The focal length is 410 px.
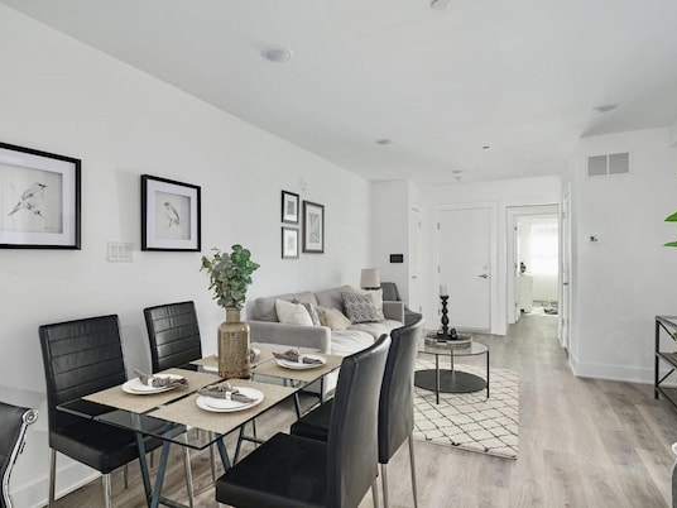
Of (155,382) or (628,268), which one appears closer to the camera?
(155,382)

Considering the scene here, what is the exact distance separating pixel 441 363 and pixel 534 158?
9.01 ft

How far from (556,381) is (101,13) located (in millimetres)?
4732

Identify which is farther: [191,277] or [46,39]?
[191,277]

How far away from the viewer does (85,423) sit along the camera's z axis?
1838mm

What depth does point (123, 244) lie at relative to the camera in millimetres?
2451

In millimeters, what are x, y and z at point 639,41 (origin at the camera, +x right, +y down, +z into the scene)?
(1648, -1167, 2345)

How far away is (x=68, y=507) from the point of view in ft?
6.55

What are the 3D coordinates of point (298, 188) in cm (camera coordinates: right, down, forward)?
(-44, -71, 448)

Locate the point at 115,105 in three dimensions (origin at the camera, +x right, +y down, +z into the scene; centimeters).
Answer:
(-133, -88, 240)

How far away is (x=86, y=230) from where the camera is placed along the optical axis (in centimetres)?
224

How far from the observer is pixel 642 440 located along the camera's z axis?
2934 mm

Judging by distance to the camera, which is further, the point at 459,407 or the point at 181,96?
the point at 459,407

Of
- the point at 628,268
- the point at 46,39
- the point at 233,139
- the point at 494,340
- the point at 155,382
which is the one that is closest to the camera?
the point at 155,382

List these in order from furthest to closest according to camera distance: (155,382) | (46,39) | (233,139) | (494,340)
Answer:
(494,340) → (233,139) → (46,39) → (155,382)

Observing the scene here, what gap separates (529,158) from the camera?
5183mm

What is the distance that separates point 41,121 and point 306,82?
1.58m

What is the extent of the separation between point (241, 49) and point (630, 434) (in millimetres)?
3653

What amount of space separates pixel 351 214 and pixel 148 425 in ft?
15.5

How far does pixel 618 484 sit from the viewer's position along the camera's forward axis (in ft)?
7.77

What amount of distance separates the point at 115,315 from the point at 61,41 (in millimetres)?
1470

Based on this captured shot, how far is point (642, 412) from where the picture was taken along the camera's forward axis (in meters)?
3.44

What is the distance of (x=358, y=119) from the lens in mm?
3589
